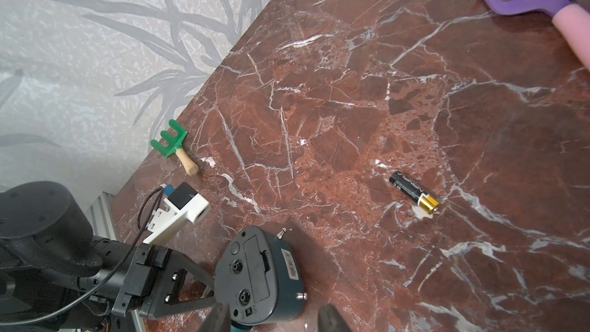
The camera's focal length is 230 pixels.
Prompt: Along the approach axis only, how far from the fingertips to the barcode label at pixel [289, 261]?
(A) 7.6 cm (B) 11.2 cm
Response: (B)

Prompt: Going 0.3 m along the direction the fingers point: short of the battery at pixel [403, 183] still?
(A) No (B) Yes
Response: (A)

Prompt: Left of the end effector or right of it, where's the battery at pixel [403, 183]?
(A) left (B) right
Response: (B)

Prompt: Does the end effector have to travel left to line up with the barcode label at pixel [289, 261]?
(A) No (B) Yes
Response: (A)

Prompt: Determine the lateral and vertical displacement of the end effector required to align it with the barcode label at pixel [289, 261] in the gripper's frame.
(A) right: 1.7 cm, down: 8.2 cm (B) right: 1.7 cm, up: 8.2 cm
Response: (A)

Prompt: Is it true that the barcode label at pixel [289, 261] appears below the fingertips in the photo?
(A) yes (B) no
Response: (B)

